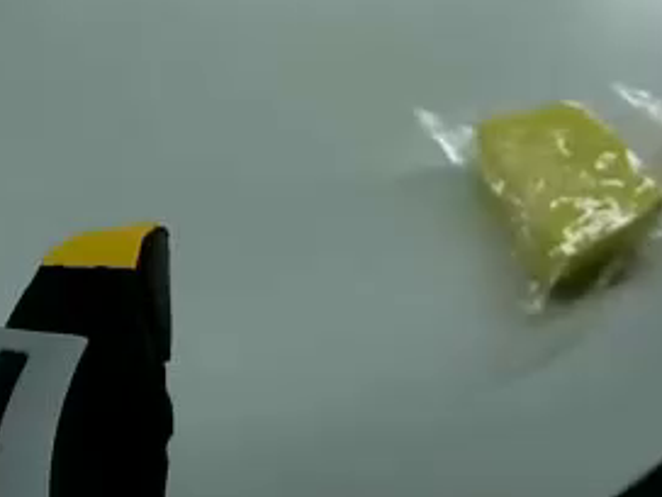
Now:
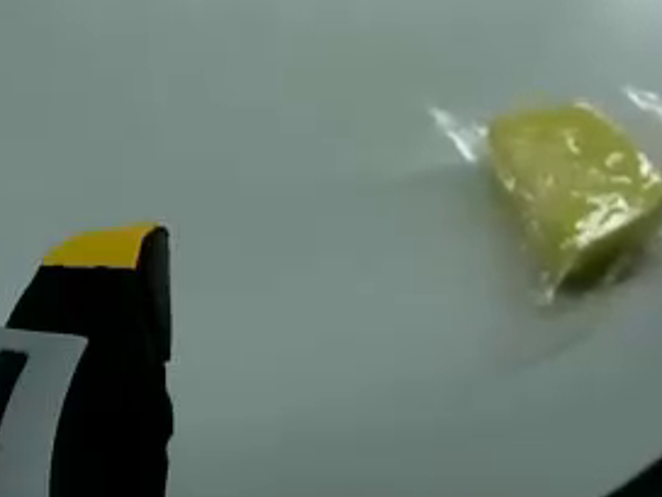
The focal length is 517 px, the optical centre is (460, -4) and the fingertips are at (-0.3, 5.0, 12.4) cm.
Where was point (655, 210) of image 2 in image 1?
[648, 214]
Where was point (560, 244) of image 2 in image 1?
[549, 252]
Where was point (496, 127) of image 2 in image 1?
[484, 129]
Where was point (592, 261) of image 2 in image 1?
[583, 267]
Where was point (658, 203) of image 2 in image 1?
[650, 206]
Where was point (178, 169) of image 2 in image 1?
[163, 169]
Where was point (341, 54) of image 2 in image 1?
[328, 52]
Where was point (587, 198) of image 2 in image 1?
[577, 203]
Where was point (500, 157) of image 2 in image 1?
[487, 159]
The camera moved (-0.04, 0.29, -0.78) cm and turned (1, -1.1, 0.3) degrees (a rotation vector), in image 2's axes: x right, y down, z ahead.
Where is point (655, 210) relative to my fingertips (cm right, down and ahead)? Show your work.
Match in image 1: (648, 214)
Lens distortion: noticeable, but triangulation still works here
Corrected for the turn = (648, 214) rotated by (-1, 1.1, -0.3) degrees = (662, 225)
Parallax in y = 225 - 210 = 15 px
Pixels from centre = 225 - (-4) = 229 px
Depth = (focal length × move down - pixels from centre × move ahead) / parallax = (517 × 0.29 - 229 × (-0.78)) / 15 = (149.93 - (-178.62)) / 15 = 328.55 / 15 = 21.9 cm
Right of the camera ≈ 9.3 cm
Down from the camera ≈ 10.2 cm
Offset = (right, down, depth) - fingertips = (9.3, 10.2, 21.9) - (-0.3, 5.0, 12.4) = (9.6, 5.2, 9.5) cm
Is that point where the fingertips would close? no
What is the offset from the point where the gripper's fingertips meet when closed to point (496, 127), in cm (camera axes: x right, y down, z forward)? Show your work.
Match in image 1: (484, 129)
Lens distortion: too large to triangulate
Depth ≈ 26.4 cm
Right of the camera ≈ 1.9 cm
Down from the camera ≈ 6.9 cm
Offset = (right, down, depth) - fingertips = (1.9, 6.9, 26.4) - (-0.3, 5.0, 12.4) = (2.2, 1.9, 14.0) cm
Is that point where the fingertips would close? no
